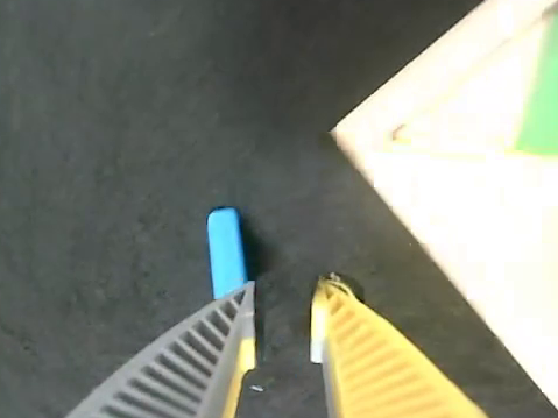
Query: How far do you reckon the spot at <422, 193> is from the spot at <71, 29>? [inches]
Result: Roughly 4.3 in.
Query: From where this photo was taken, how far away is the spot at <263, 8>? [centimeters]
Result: Roughly 14.4 cm.
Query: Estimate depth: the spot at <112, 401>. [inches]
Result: I'd estimate 3.5 in.
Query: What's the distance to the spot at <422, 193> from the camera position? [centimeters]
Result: Approximately 15.1 cm.
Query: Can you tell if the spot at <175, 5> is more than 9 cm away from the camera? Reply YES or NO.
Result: YES
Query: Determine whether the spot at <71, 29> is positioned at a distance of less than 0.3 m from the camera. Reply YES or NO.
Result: YES
